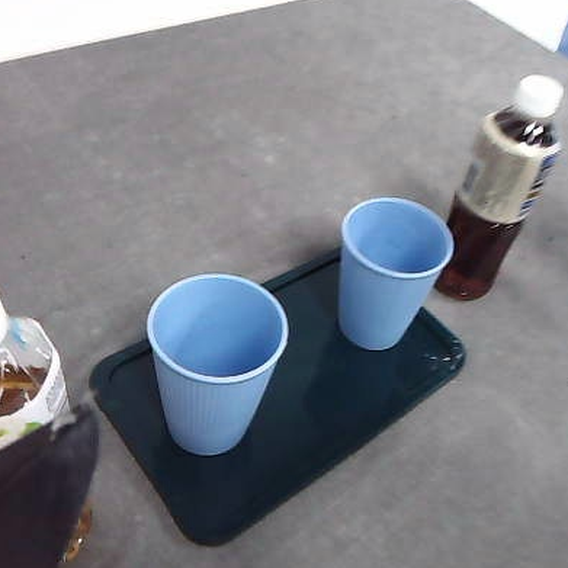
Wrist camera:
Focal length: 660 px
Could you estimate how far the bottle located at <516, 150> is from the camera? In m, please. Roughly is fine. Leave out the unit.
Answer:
0.47
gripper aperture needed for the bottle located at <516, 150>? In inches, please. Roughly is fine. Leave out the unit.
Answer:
2
